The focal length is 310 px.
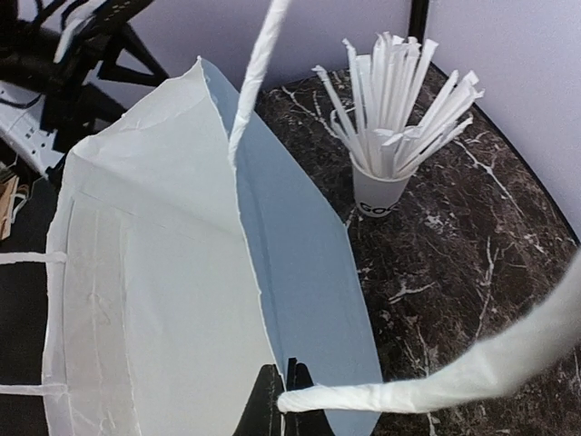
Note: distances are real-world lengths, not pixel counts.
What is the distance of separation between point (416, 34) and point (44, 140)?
80.8 centimetres

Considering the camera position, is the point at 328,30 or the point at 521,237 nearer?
the point at 521,237

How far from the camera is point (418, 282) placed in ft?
1.263

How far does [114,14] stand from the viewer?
0.575 feet

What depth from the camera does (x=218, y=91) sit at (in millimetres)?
94

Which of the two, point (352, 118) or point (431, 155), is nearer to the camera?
point (431, 155)

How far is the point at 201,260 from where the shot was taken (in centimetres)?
19.6

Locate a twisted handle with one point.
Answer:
(436, 386)

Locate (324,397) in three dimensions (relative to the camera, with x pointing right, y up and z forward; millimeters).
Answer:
(10, -43, 66)

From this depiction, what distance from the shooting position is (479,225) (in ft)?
1.343

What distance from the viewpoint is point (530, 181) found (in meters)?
0.431

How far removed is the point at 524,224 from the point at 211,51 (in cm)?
65.6

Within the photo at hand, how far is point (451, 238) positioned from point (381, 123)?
20.2 cm

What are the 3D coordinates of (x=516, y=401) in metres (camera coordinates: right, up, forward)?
(0.309, -0.241, 0.280)

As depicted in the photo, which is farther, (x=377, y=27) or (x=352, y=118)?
(x=377, y=27)

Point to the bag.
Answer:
(164, 301)

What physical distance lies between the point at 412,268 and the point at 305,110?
35.0 cm

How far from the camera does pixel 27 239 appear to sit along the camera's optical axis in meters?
0.509

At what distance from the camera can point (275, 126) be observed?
1.825ft
